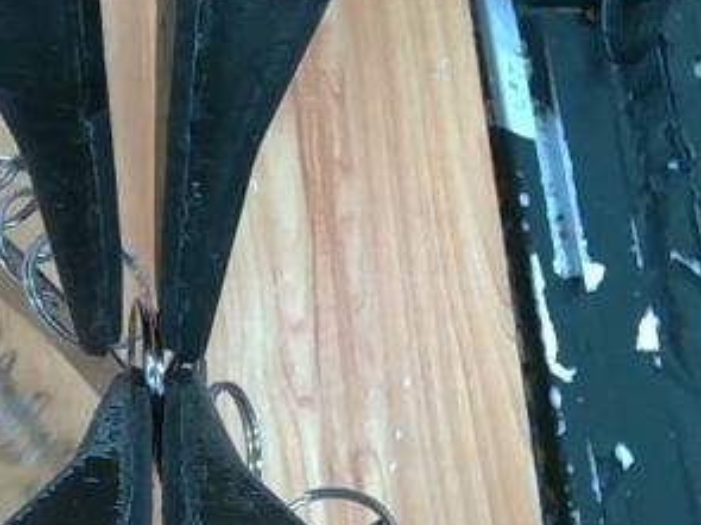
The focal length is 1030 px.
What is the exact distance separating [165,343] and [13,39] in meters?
0.05

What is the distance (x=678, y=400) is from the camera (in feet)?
1.20

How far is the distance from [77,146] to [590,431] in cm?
27.8

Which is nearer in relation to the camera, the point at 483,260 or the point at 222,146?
the point at 222,146

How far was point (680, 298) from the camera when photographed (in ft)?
1.24

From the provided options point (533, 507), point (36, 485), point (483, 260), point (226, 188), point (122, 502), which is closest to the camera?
point (122, 502)

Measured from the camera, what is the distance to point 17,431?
0.31 meters

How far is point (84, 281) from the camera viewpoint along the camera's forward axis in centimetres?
12.3

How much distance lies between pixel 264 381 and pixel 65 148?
233 mm

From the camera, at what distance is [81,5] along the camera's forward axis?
0.10 metres

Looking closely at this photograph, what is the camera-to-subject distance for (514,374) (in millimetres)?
355

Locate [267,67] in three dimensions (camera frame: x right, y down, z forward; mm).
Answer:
(-9, -20, 104)

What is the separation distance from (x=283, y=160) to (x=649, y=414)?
0.488ft

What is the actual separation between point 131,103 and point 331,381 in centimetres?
11.5

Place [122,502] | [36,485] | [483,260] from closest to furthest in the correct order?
[122,502], [36,485], [483,260]

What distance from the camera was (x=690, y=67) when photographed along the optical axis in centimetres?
40.6

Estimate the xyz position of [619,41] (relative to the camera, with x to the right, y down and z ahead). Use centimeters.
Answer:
(9.6, -8.1, 40.0)

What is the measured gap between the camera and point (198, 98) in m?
0.10

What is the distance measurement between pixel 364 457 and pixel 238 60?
0.25 m

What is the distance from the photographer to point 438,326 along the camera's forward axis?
35.4 cm

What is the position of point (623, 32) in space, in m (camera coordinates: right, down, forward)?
(0.098, -0.085, 0.402)

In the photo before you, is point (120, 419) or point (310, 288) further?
point (310, 288)
